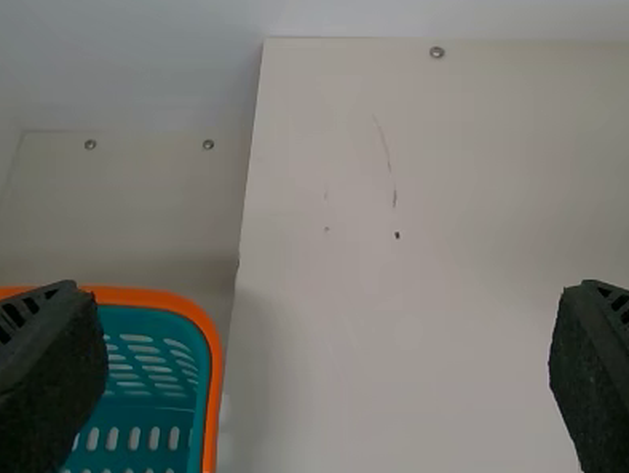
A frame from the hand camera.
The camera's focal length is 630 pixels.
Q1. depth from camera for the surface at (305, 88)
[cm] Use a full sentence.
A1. From the viewpoint of this photo, the surface at (305, 88) is 58.5 cm away.

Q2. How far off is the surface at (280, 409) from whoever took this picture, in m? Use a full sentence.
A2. The depth of the surface at (280, 409) is 0.441 m.

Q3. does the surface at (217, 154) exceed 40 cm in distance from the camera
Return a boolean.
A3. True

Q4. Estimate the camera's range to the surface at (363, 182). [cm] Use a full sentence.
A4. The surface at (363, 182) lies at roughly 53.0 cm from the camera.

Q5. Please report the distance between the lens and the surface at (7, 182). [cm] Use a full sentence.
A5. Along the camera's viewing axis, the surface at (7, 182) is 73.9 cm out.

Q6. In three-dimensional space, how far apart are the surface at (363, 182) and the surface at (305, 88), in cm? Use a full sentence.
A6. The segment joining the surface at (363, 182) and the surface at (305, 88) has a length of 11.8 cm.

